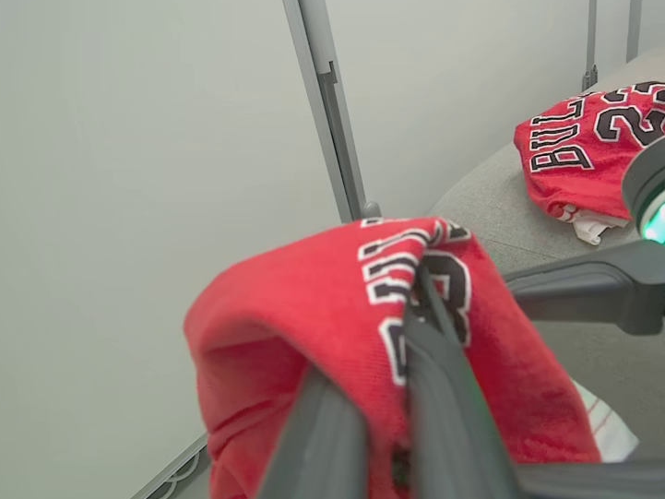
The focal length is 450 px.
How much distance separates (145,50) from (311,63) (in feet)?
0.788

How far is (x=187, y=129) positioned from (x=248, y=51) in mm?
135

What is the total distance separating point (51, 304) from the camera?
534 mm

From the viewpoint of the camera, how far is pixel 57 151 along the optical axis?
50.1 cm

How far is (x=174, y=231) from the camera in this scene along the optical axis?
0.607 m

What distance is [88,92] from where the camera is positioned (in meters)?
0.505

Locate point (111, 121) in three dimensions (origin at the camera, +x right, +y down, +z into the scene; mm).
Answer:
(-241, -142, 526)

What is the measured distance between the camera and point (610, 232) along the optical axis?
0.408m

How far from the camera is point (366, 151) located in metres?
0.804

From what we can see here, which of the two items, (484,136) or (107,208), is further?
(484,136)

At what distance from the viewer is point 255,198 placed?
26.53 inches

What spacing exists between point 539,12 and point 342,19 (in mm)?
700

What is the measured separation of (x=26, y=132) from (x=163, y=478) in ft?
1.603

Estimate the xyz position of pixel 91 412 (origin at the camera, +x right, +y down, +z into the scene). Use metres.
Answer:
(-0.289, 0.197, 0.593)

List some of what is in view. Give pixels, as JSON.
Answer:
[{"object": "garment", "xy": [306, 318]}]

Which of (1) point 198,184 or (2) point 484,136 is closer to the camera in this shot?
(1) point 198,184

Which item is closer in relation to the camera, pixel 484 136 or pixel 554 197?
pixel 554 197

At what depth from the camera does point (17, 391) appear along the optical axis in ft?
1.749
